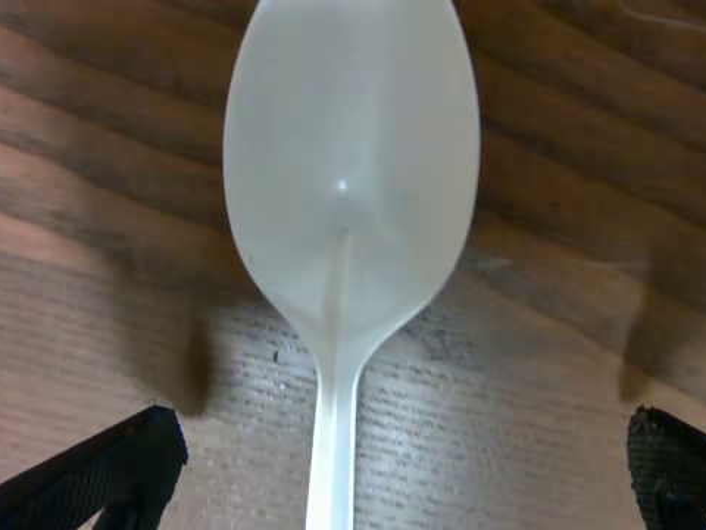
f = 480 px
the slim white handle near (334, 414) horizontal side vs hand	left
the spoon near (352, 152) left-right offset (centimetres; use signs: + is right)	-0.6
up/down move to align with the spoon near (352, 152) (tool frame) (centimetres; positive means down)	-5.5
